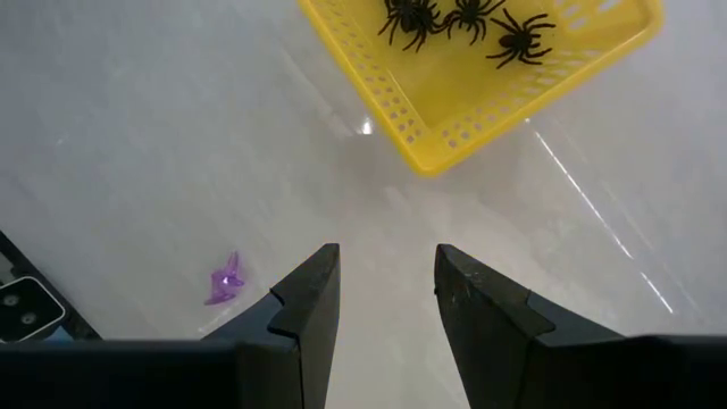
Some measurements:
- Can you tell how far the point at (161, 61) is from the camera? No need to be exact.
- 237 mm
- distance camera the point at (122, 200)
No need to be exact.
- 265 mm
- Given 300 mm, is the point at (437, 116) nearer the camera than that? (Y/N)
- Y
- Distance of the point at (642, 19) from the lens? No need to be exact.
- 142 mm
